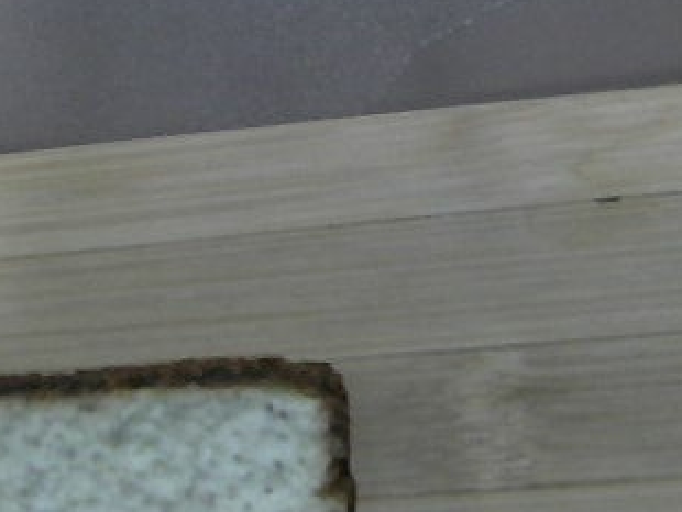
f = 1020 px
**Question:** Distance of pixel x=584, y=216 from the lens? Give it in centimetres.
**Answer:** Its depth is about 18.2 cm.

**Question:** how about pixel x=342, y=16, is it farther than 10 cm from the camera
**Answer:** yes

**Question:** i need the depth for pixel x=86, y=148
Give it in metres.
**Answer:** Looks like 0.185 m.

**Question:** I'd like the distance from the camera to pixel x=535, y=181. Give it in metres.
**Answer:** Close to 0.183 m.

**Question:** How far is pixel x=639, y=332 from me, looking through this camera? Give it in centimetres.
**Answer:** I'd estimate 18.0 cm.

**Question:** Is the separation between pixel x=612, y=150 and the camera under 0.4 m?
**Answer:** yes

